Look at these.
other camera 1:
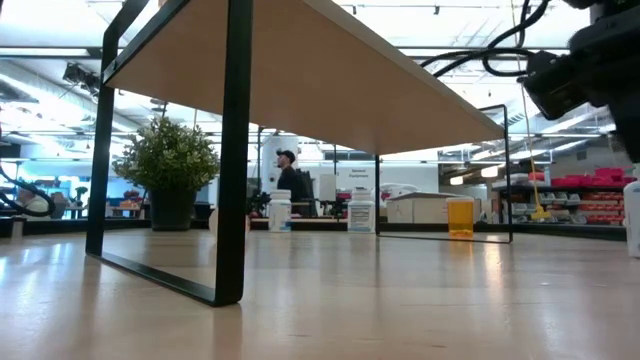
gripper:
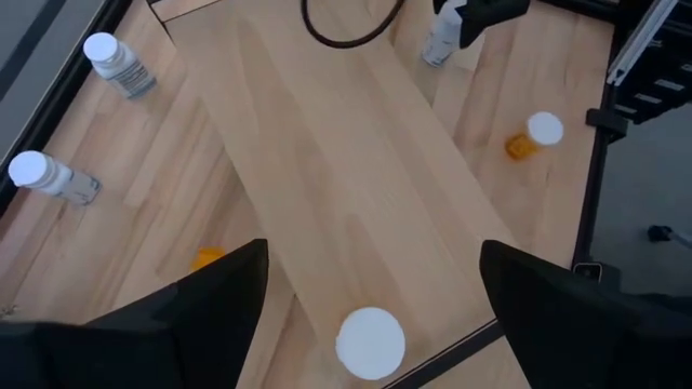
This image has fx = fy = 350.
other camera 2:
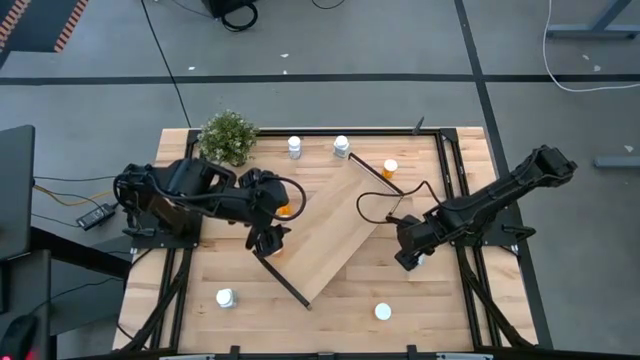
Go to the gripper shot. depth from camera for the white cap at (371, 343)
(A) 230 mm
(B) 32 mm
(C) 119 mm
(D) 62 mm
A
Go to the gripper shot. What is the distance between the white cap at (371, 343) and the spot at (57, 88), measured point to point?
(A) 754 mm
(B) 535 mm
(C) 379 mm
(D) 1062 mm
B
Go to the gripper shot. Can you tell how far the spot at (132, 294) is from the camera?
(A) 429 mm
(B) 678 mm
A
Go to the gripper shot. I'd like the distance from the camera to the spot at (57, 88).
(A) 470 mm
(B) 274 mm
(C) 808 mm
A
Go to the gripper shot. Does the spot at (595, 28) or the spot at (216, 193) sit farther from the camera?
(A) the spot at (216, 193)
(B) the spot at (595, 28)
B
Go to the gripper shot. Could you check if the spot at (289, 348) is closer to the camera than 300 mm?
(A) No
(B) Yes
A
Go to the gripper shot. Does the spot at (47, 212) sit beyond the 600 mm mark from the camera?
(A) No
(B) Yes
A
